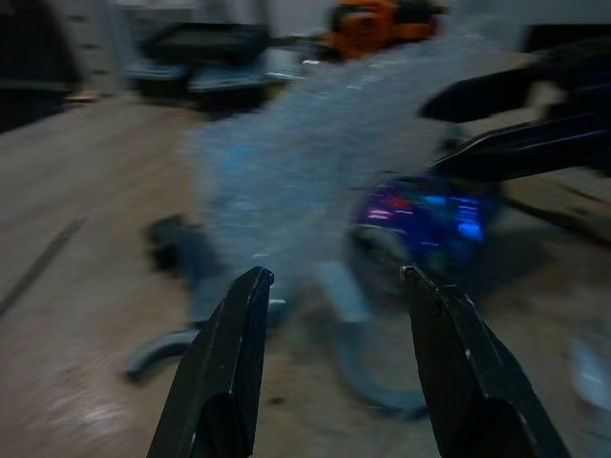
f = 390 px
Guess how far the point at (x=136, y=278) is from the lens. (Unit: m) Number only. 0.275
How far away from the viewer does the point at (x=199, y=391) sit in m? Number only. 0.064
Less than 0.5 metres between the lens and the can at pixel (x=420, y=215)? Yes
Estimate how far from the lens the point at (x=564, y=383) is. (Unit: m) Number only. 0.195
